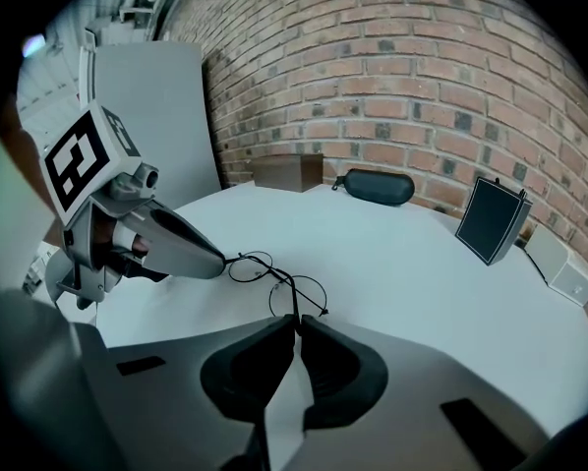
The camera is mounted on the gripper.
Operator: The surface at <206, 293>: less than 270 millimetres from camera?
Robot: yes
Operator: Estimate how far from the lens the surface at <281, 120> is.
Robot: 445 millimetres
Operator: Where in the image can you see a dark case?
Robot: <374, 187>
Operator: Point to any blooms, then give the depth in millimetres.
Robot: not visible
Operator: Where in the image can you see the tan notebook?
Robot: no tan notebook in this image
